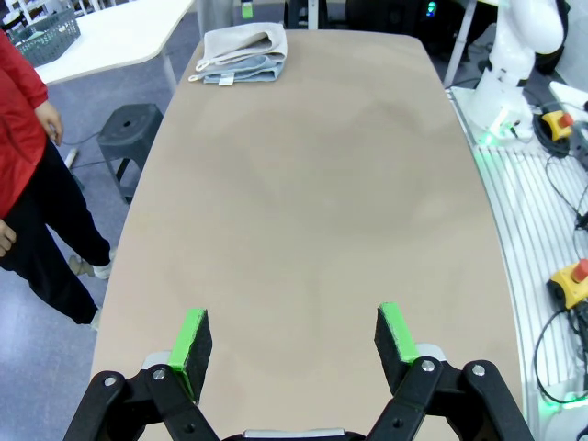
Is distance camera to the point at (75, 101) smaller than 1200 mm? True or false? false
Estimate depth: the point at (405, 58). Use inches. 27.9 in
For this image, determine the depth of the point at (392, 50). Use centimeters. 72.7 cm
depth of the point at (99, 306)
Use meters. 1.325 m
